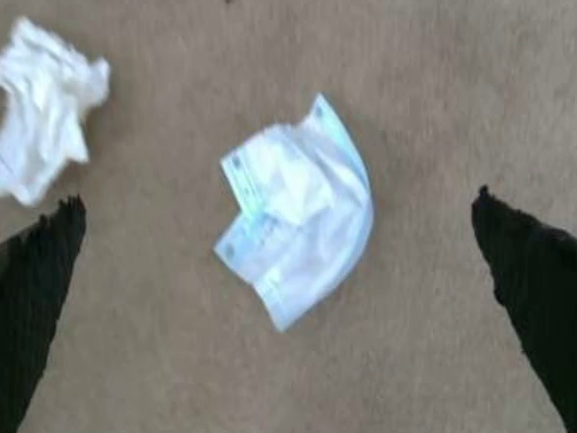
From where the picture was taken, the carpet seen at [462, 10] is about 37.0 cm away.
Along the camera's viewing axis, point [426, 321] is 32.2 cm out.
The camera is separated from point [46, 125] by 30.0 cm.
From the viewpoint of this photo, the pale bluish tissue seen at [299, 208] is 29.8 cm away.
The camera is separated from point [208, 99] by 33.5 cm.
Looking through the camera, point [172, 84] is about 33.4 cm away.
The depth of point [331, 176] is 30.3 cm.
